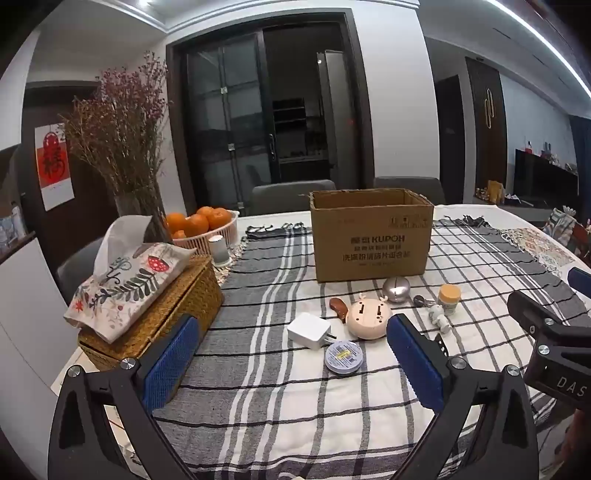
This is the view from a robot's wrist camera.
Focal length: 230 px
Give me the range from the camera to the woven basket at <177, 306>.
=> 28 cm, roughly.
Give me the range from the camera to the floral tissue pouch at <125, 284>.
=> 24 cm, roughly.
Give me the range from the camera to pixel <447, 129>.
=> 248 cm, roughly.
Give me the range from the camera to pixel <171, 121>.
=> 145 cm, roughly.
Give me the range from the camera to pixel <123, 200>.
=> 38 cm, roughly.
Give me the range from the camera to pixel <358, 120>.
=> 150 cm, roughly.
